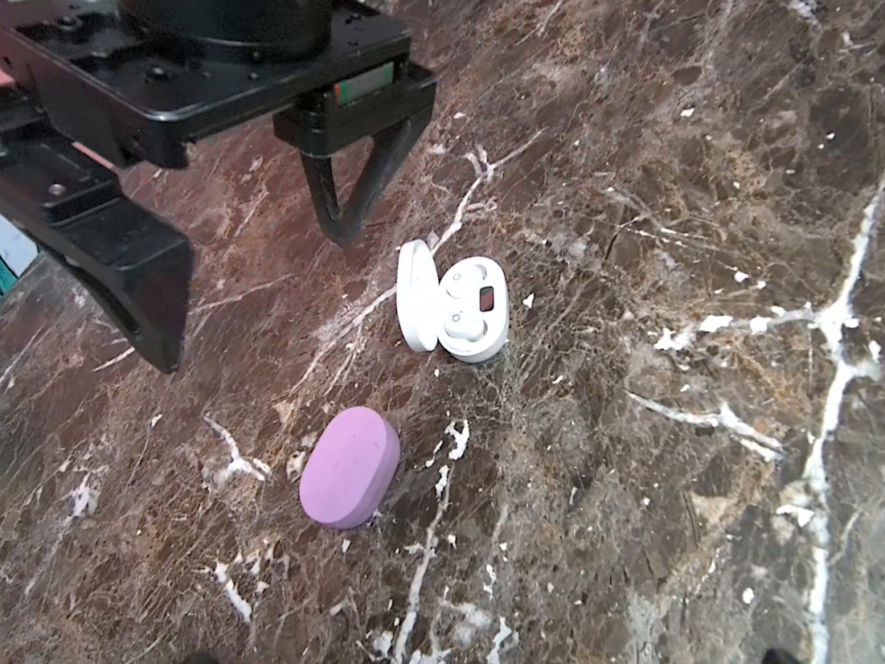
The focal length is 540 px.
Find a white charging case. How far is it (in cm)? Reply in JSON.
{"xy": [462, 301], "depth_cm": 30.4}
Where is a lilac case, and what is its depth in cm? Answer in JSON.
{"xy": [350, 469], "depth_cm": 27.5}
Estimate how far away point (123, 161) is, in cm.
13.9
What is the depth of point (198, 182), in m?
0.460
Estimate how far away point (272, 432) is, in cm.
33.2
